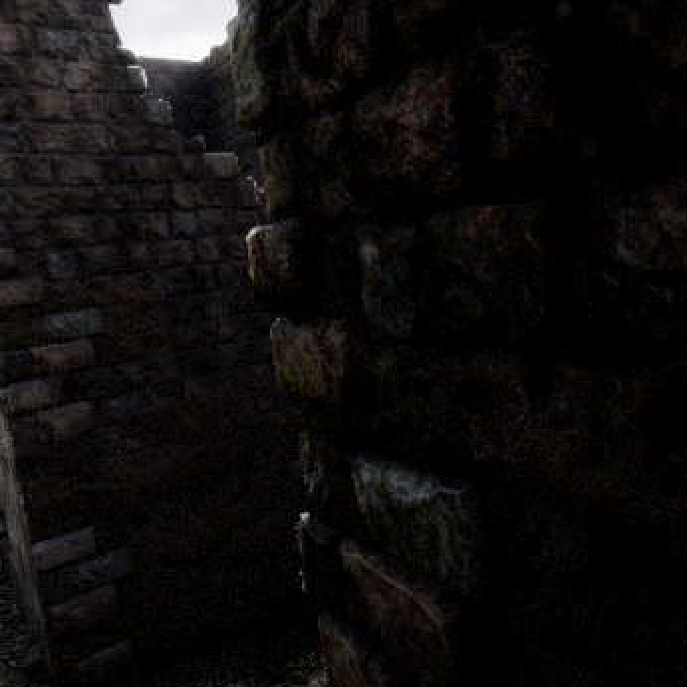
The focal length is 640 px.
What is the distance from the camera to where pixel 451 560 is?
1.97m

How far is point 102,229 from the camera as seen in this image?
9.18m

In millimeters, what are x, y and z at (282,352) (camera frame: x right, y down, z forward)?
(-244, 29, 2807)

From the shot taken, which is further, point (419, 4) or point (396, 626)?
point (396, 626)

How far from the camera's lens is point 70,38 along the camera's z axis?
885 cm

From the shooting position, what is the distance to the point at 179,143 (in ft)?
31.7

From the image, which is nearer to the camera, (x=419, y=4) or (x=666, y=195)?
(x=666, y=195)

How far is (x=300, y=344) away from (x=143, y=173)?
25.2 feet

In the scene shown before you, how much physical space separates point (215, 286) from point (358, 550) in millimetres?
7937

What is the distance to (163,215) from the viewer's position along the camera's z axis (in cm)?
960

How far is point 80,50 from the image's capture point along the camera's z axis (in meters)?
8.92

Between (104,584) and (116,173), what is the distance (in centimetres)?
564

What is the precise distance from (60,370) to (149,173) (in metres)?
2.97

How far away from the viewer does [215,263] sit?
1004 cm

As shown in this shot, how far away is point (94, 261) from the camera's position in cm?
915

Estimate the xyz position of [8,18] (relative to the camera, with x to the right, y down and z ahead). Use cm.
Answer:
(-419, -416, 847)

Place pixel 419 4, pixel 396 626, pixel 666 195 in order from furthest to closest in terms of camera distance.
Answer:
pixel 396 626, pixel 419 4, pixel 666 195

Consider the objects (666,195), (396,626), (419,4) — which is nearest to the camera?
(666,195)

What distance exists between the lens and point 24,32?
857cm

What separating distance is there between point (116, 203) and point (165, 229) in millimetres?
736

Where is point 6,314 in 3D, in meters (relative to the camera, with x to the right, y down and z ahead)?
(-4.16, -0.41, 8.65)

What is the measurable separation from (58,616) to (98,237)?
501 centimetres
